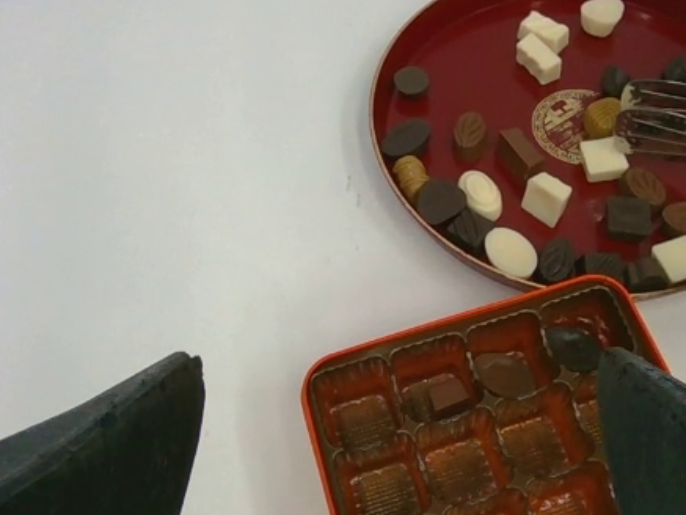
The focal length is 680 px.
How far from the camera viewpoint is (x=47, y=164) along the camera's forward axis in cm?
51.8

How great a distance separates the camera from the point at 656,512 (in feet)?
0.35

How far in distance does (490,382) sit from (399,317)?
7.7 centimetres

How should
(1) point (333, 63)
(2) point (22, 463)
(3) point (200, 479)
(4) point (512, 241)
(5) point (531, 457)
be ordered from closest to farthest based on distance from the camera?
(2) point (22, 463)
(5) point (531, 457)
(3) point (200, 479)
(4) point (512, 241)
(1) point (333, 63)

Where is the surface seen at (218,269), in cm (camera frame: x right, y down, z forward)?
(-8.0, 0.8, 45.6)

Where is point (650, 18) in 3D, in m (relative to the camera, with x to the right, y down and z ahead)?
(0.244, -0.190, 0.520)

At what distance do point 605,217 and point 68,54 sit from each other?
441 mm

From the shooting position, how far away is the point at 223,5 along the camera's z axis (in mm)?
587

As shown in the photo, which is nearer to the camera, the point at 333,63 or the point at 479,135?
the point at 479,135

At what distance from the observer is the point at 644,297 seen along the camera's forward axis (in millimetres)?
384

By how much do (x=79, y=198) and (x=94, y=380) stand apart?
14.2cm

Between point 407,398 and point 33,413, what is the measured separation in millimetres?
226

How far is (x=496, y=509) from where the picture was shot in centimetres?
35.1

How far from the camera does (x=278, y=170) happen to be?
49.1 centimetres

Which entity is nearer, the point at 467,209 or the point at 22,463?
the point at 22,463

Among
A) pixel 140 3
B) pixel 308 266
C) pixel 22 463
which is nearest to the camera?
pixel 22 463

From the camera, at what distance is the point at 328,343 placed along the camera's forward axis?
42.0cm

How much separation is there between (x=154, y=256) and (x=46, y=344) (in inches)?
3.38

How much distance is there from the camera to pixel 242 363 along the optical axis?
420 mm

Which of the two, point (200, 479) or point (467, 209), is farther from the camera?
point (467, 209)

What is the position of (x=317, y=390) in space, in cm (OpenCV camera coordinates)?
(-1.3, 7.1, 36.1)

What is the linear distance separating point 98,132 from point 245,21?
15.1 cm

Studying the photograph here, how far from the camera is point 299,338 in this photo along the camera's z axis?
42.4 cm
